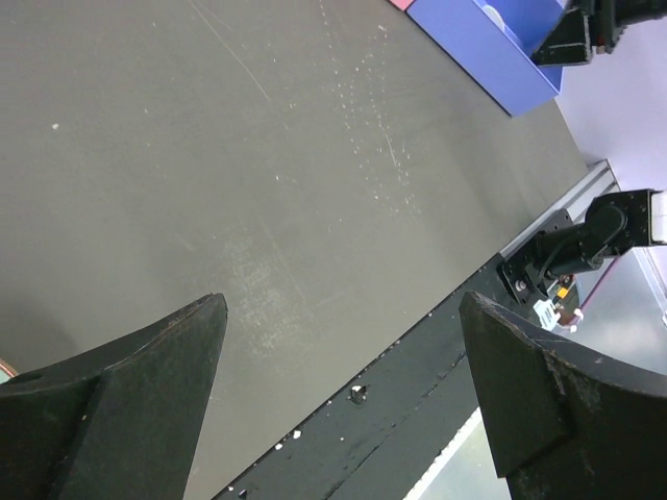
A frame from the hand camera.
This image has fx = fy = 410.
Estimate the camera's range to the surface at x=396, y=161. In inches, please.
18 in.

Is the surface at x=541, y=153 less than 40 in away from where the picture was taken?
Yep.

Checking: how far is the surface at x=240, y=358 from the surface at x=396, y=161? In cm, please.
27 cm.

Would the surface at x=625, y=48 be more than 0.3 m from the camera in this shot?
Yep.

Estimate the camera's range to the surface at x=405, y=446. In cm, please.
38 cm.

